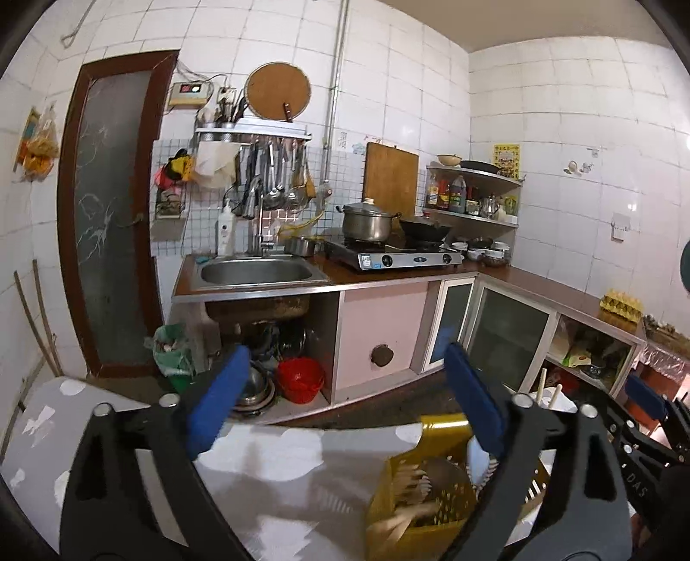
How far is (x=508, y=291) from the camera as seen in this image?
1.255 metres

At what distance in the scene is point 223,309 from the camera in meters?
0.904

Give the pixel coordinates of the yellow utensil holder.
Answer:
[421,503]

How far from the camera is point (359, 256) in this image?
1106 mm

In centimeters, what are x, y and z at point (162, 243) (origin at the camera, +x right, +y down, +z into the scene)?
(-93.1, -15.8, 112.2)

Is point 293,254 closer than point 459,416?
No

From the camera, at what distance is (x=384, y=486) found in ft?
0.548

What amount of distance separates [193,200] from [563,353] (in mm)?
2068

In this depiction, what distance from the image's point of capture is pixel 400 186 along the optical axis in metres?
1.687

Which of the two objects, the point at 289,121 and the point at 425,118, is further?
the point at 425,118

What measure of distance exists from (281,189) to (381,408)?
1.248 meters

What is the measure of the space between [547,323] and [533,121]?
149.2 centimetres

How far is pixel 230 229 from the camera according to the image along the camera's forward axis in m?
1.216

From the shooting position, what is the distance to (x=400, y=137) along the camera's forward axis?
5.276 feet

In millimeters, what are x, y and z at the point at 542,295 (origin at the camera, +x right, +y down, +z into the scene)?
(1002, 108, 1081)

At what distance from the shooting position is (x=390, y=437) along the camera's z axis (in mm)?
328

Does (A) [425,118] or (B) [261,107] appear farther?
(A) [425,118]

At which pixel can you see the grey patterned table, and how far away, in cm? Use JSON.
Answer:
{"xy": [268, 471], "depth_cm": 25.6}

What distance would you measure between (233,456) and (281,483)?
0.074 m
